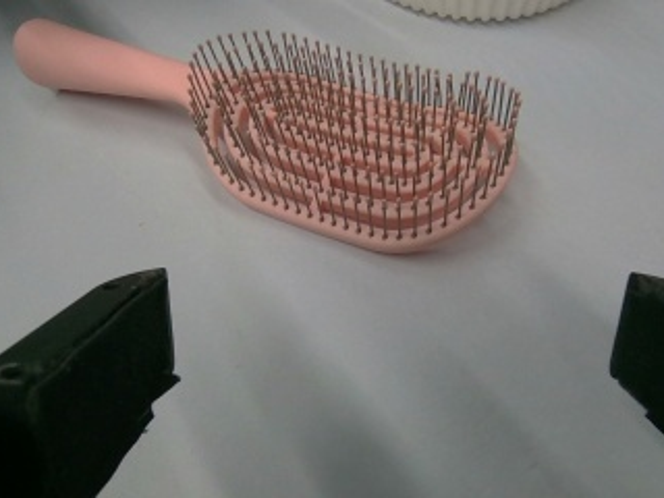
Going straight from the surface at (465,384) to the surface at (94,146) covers 18.5 centimetres.
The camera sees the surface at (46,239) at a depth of 17.8 centimetres.
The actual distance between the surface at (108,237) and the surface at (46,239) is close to 2.6 centimetres.
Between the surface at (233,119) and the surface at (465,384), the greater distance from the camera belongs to the surface at (233,119).
